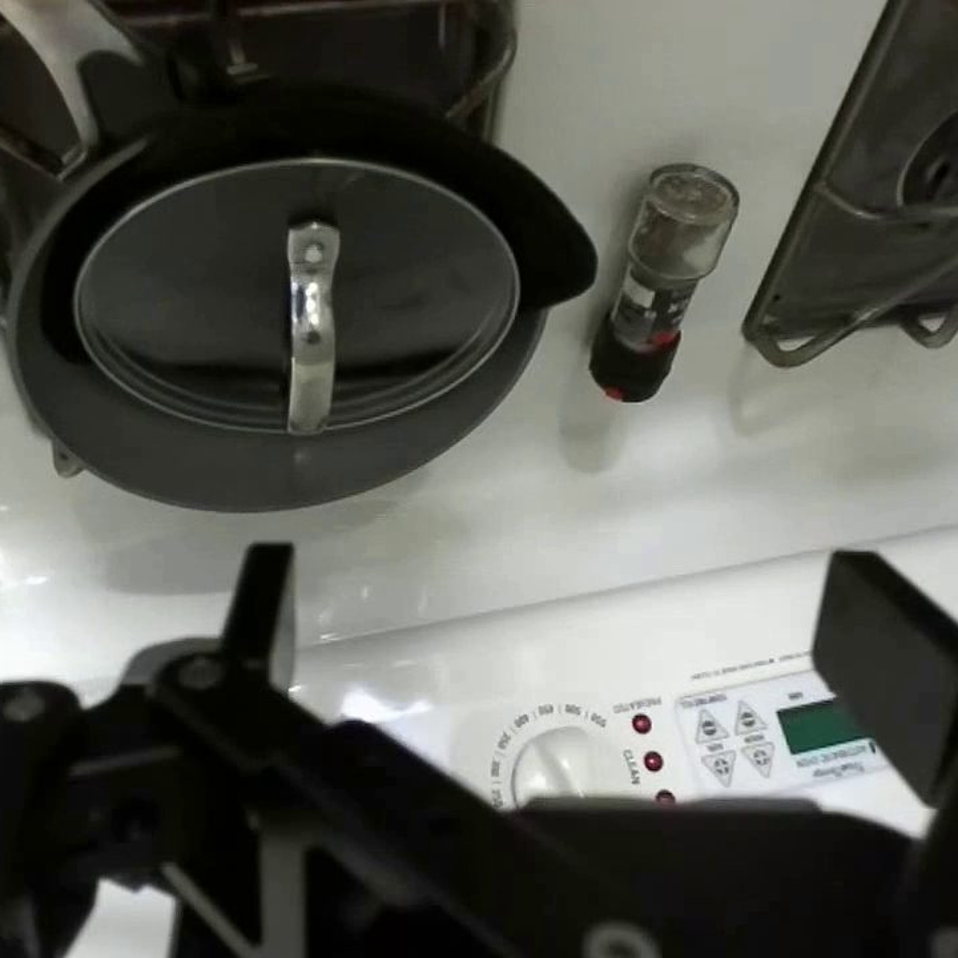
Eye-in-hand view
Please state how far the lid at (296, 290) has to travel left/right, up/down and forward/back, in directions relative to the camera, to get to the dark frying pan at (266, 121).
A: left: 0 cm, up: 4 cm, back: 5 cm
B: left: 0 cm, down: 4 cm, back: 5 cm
A
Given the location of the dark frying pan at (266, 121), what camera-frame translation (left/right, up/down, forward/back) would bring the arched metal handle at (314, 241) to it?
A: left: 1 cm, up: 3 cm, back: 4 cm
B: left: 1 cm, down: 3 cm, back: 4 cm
A
